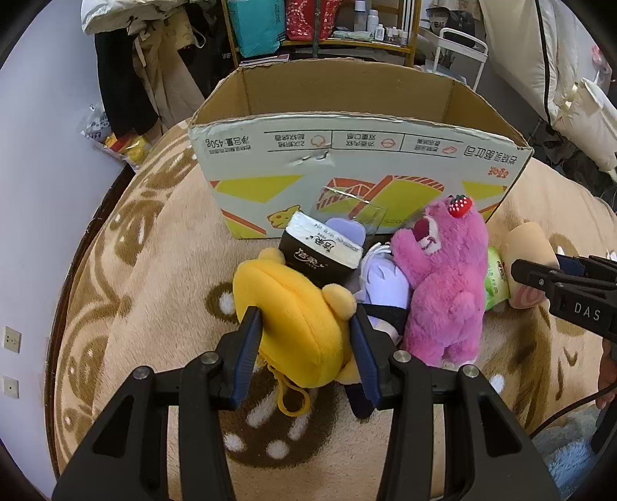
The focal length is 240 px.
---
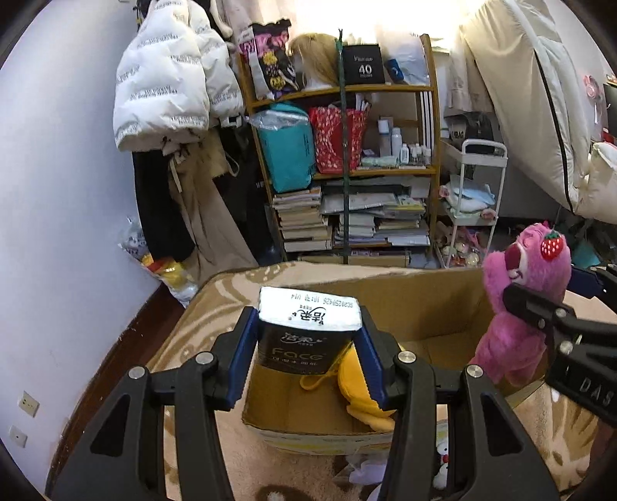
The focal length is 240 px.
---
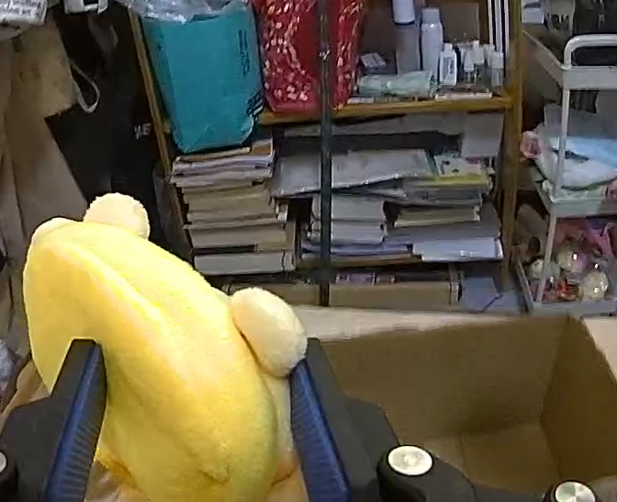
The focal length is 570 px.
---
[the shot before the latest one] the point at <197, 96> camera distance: 49.1 cm
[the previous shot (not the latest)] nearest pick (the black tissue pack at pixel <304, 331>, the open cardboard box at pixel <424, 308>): the black tissue pack
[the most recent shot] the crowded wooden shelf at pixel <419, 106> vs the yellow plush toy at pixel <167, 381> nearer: the yellow plush toy
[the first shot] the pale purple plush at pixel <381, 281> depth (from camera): 12.9 cm
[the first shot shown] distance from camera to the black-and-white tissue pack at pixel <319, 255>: 12.7 cm
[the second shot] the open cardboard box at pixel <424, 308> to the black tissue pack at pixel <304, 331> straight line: 19.3 cm
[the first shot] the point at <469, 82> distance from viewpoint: 61.0 cm
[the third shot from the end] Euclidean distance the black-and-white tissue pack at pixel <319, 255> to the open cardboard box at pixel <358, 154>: 6.3 cm
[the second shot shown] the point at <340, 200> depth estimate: 93.5 cm
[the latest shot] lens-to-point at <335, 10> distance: 88.9 cm
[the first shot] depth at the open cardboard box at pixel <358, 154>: 12.6 cm
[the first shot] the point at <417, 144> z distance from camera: 11.7 cm
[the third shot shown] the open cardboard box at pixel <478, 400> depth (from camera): 39.1 cm
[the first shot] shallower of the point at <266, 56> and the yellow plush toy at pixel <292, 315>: the yellow plush toy at pixel <292, 315>
